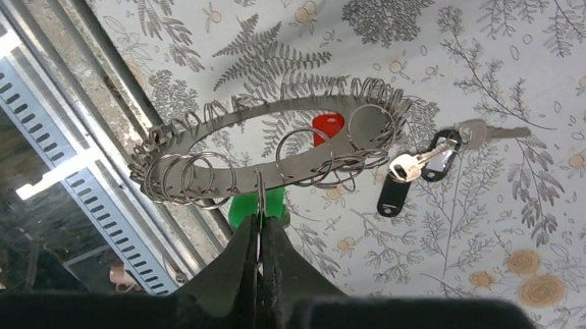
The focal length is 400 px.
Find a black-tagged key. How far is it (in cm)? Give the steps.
Position in the image: (394, 192)
Opposite edges: (381, 192), (404, 200)
Apparent size = sqrt((404 - 381)^2 + (200 - 192)^2) = 24 px
Physical size ≈ 2.1 cm
Distance from the camera = focal length * physical size / apparent size = 400 * 2.1 / 24 = 35.0 cm
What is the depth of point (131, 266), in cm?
44.5
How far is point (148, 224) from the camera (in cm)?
41.4
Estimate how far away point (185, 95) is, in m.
0.342
